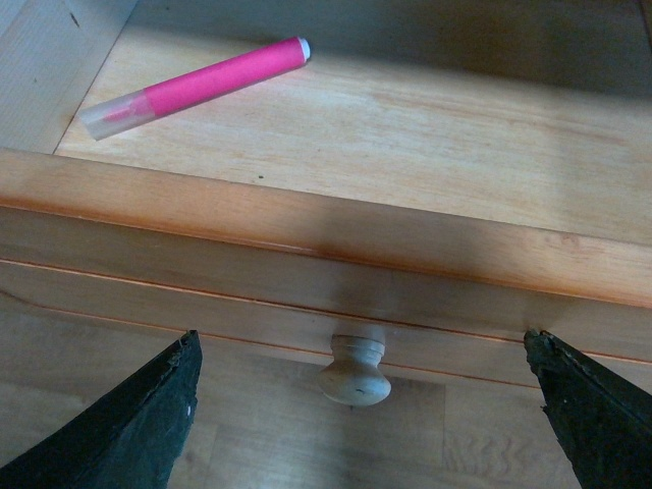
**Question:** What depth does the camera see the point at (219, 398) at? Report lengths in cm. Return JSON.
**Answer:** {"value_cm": 47.1}

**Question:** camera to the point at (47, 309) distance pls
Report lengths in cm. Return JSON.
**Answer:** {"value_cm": 16.1}

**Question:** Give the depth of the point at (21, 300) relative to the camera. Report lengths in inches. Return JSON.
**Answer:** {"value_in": 6.0}

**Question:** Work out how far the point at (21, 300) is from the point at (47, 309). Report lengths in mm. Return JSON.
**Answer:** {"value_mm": 10}

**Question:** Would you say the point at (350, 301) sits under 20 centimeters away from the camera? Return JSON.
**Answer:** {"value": true}

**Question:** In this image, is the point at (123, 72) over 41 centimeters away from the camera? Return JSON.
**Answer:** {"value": false}

